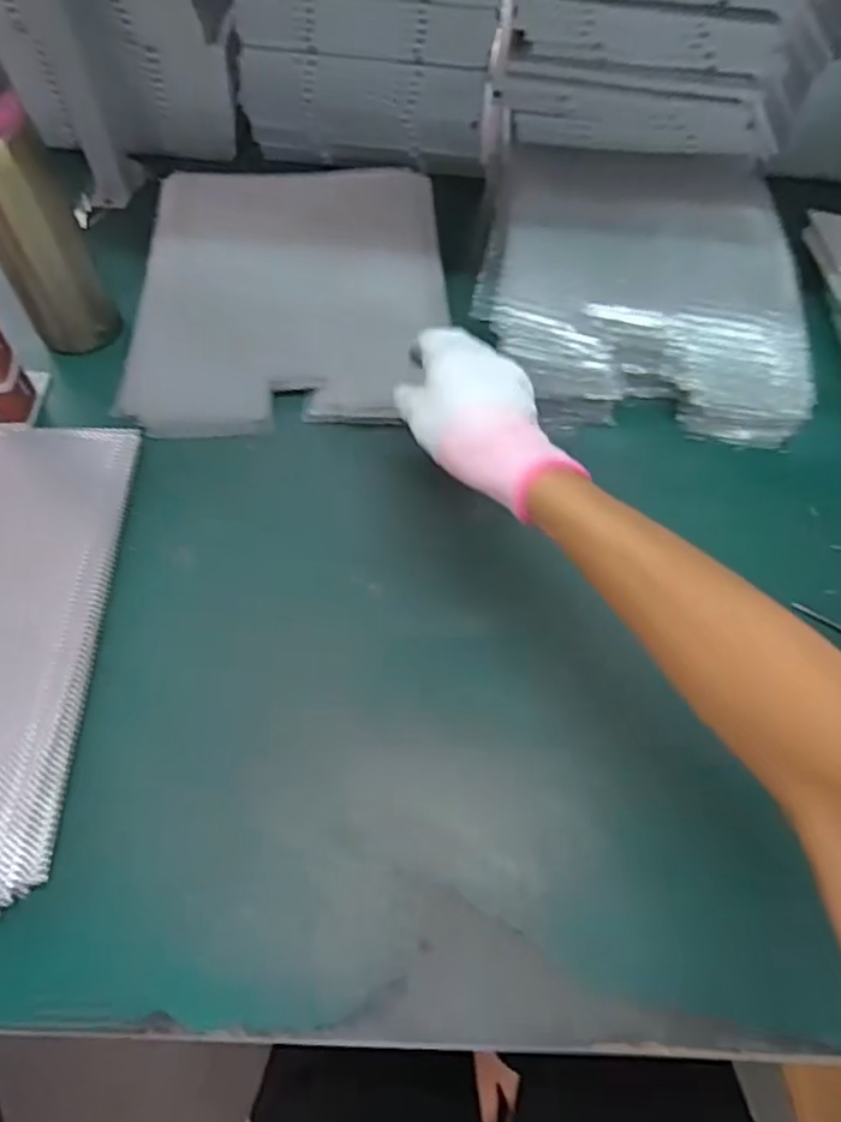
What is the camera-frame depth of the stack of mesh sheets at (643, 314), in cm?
65.4
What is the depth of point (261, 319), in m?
0.614
